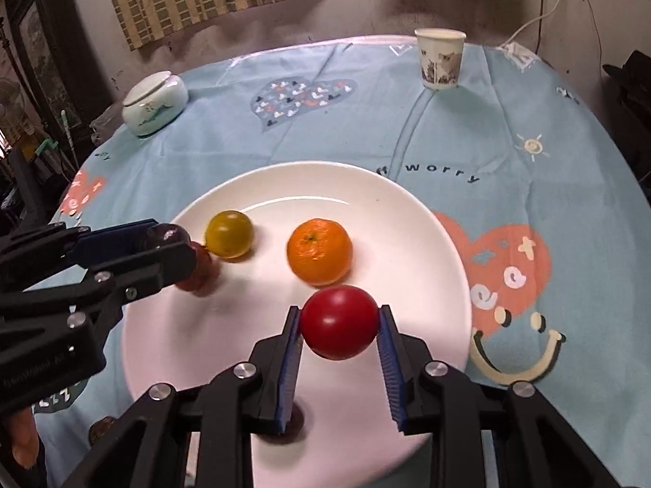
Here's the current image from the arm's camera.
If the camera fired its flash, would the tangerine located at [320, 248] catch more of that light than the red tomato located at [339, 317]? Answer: no
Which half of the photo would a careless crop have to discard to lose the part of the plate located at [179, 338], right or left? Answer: left
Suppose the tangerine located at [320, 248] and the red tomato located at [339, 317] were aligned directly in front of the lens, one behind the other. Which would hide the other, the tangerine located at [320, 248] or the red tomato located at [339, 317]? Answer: the red tomato
